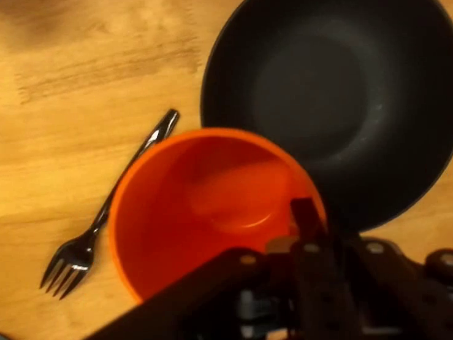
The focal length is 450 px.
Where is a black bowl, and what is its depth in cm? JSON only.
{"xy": [336, 76], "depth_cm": 33.3}
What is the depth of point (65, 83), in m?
0.328
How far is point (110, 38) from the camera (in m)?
0.323
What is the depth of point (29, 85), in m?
0.327
